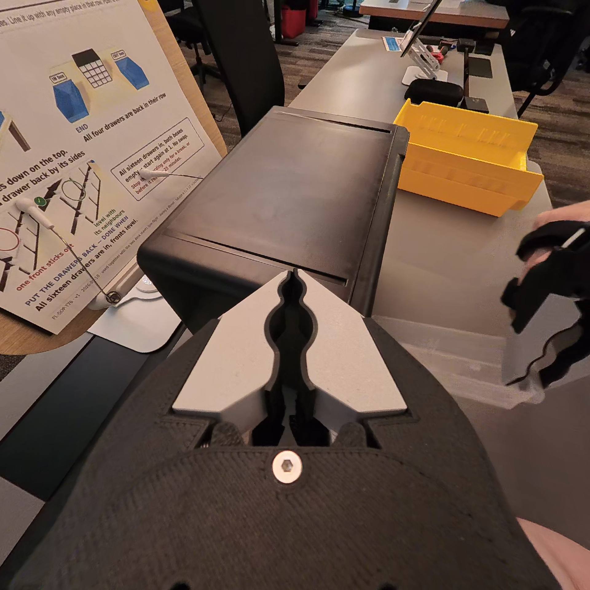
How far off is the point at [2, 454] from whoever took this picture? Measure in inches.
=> 11.0 in
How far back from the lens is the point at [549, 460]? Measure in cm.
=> 28.7 cm
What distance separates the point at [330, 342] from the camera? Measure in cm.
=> 8.5 cm
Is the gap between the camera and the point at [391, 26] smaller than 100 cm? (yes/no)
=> no
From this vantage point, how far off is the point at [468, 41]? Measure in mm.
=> 1211 mm
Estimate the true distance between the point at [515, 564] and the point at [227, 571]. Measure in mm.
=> 47 mm
